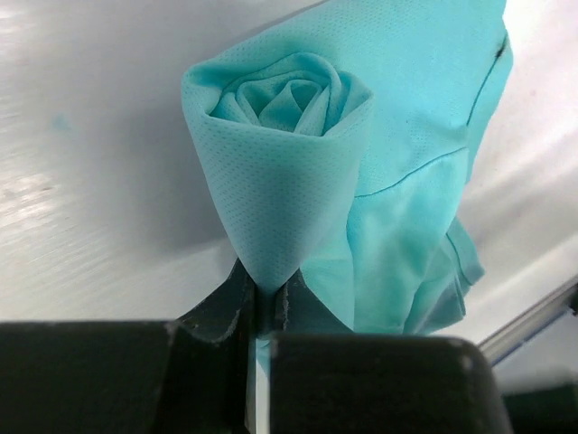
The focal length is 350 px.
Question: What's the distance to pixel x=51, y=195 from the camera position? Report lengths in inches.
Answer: Its depth is about 4.6 inches.

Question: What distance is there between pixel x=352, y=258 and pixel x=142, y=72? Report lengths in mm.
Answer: Roughly 125 millimeters in a straight line.

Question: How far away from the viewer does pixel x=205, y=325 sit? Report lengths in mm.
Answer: It's roughly 75 millimeters from the lens.

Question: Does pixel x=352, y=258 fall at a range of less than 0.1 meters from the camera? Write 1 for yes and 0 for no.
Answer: 0

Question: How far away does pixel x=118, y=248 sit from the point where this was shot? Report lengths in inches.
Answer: Somewhere near 5.4 inches.

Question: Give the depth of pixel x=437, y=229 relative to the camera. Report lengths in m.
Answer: I'd say 0.193 meters.

